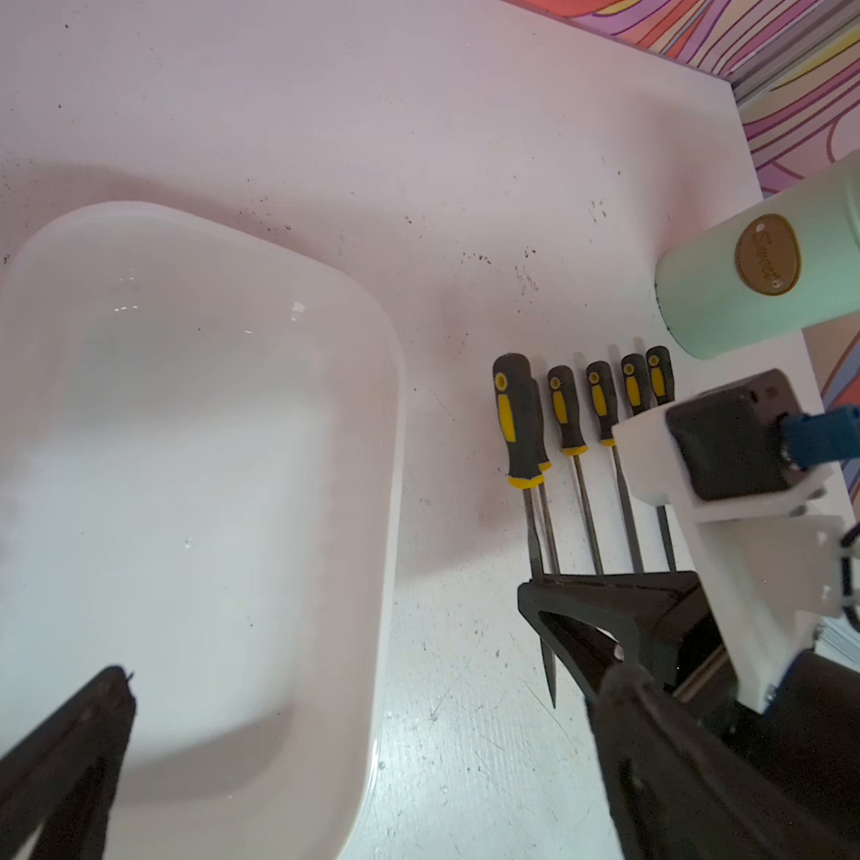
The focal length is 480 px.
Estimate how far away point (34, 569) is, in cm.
21.1
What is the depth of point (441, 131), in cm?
36.8
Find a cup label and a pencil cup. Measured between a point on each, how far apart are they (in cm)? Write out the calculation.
Cup label: pixel (768, 246), depth ≈ 36.4 cm
Pencil cup: pixel (815, 255), depth ≈ 34.0 cm
Gap in the image plane ≈ 2.0 cm
Depth gap = 36.4 − 34.0 = 2.4 cm
Distance = √(gap in the image plane² + depth gap²) = √(2.0² + 2.4²) = 3.1 cm
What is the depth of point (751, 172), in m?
0.571
